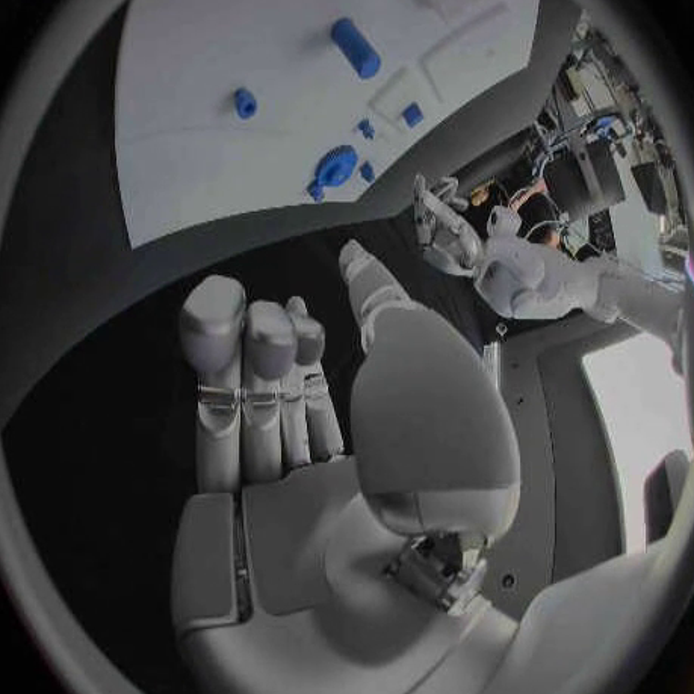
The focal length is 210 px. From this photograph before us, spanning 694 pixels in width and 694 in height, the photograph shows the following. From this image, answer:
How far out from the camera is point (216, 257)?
0.268 meters

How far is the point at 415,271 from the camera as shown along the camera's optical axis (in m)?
1.626

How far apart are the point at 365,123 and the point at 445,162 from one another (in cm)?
42.3

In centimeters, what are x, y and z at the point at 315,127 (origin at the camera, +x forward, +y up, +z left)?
(15.5, 17.4, 3.1)

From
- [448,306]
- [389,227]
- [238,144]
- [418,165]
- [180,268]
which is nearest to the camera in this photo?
[238,144]

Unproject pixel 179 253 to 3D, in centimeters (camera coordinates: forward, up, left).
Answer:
(19.6, 9.4, 21.3)

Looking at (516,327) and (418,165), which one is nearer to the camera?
(418,165)

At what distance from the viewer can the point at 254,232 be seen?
0.939 feet

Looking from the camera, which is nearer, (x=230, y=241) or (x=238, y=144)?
(x=238, y=144)

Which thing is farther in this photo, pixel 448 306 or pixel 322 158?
pixel 448 306

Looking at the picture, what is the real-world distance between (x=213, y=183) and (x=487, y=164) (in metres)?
1.836

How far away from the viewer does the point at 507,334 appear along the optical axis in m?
2.224

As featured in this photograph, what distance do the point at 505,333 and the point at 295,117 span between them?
3.011 metres

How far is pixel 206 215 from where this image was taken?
0.171 meters

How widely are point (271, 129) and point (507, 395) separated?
2.521 meters

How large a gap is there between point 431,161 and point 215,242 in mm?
492

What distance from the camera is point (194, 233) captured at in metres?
0.191

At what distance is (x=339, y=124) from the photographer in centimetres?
16.8

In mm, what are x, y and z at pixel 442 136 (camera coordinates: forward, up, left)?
(300, 337, -193)

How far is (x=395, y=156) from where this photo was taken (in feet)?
0.950

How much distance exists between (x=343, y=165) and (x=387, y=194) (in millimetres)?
323

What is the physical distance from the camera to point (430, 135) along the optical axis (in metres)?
0.282

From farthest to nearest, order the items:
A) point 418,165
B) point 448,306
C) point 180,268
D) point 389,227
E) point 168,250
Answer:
point 448,306, point 389,227, point 418,165, point 180,268, point 168,250
